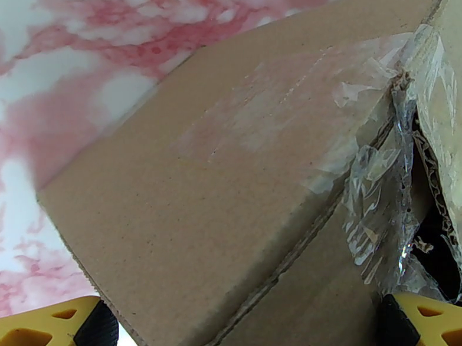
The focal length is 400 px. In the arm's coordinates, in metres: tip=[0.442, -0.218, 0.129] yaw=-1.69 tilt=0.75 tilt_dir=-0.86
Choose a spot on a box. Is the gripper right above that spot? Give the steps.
Box: pixel (242, 221)
Going straight down, the gripper lands at: (222, 305)
Error right in the picture ≈ -0.009 m, after correcting for the viewing angle (in raw pixels, the point is right of the landing spot)
Error up in the picture ≈ 0.027 m
Picture right, in the arm's axes = (cos(yaw), sin(yaw)) = (cos(-1.69), sin(-1.69)) = (-0.119, -0.993)
Picture up, in the arm's axes = (-sin(yaw), cos(yaw)) = (0.993, -0.119)
Move = error right × picture right + error up × picture up = -0.009 × (-0.119, -0.993) + 0.027 × (0.993, -0.119) = (0.028, 0.006) m
Goal = tip + move = (0.442, -0.218) + (0.028, 0.006) = (0.470, -0.212) m
Distance to move = √(0.028² + 0.006²) = 0.029 m
Lined up (within 0.02 m)? 0.029 ≥ 0.02, so no
